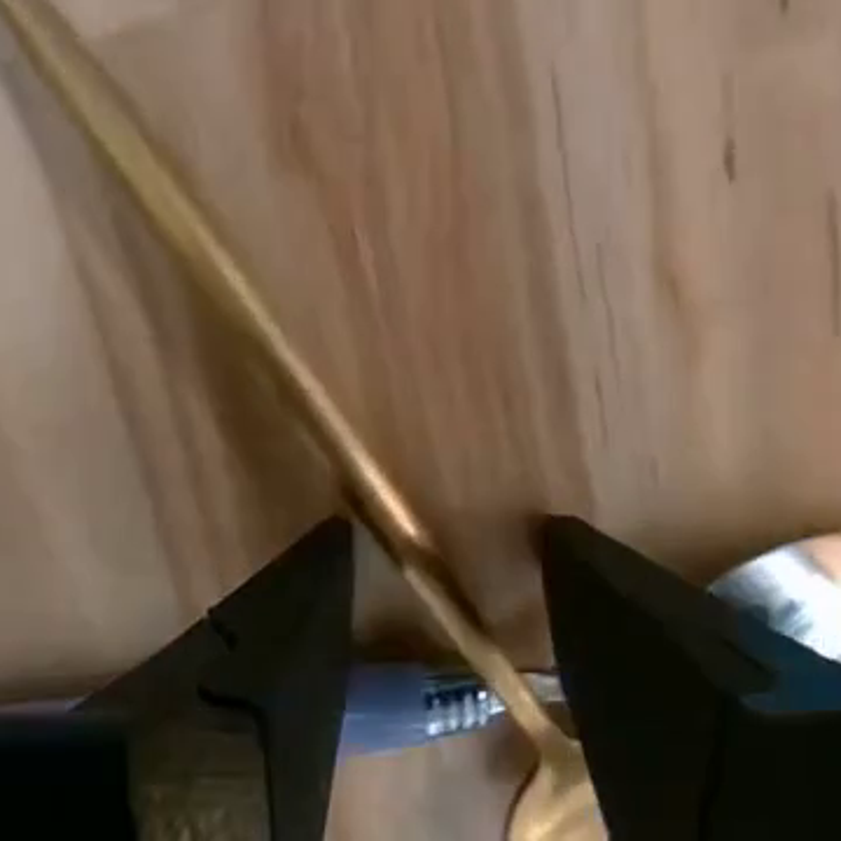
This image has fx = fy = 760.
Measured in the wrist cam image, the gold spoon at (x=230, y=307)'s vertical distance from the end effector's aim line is 1.4 inches up.
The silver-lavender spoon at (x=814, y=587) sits 2.2 inches from the gripper's fingertips.
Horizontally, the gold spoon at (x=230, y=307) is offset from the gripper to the left.
